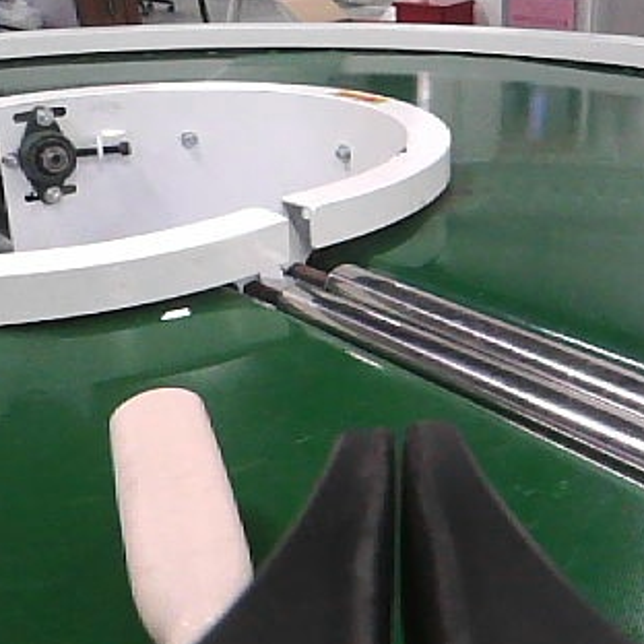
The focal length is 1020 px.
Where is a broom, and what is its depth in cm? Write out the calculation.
Pixel: (180, 517)
Edge pixels: (122, 538), (237, 506)
Size in the image = √((237 - 122)² + (538 - 506)²) = 119 px
Actual size ≈ 3.9 cm
Depth = focal length × actual size / size in the image = 1020 × 3.9 / 119 = 33.4 cm
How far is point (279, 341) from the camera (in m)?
0.602
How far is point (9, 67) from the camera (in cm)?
155.6
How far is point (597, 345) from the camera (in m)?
0.597
